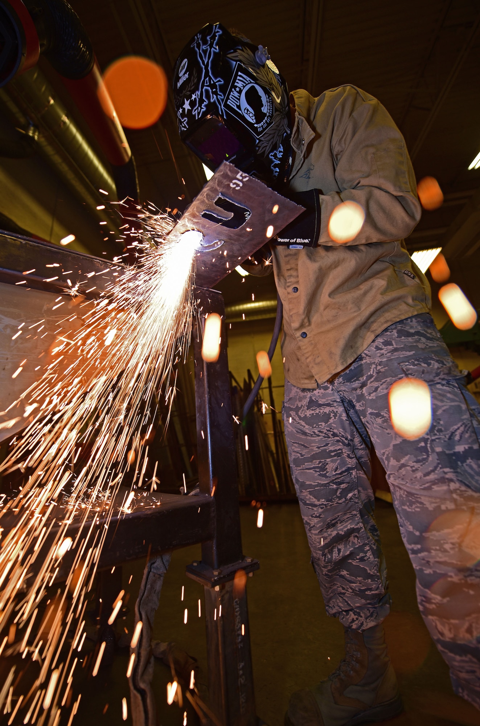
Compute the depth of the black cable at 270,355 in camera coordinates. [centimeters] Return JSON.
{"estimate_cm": 114.6}
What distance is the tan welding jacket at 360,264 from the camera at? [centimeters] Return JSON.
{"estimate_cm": 85.6}
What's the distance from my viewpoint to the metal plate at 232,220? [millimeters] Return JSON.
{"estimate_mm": 729}
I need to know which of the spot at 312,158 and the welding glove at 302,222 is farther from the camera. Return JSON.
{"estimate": "spot at 312,158"}
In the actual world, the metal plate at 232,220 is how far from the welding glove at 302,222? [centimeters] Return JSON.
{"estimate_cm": 14.8}
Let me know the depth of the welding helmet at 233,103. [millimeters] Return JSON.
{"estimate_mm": 880}
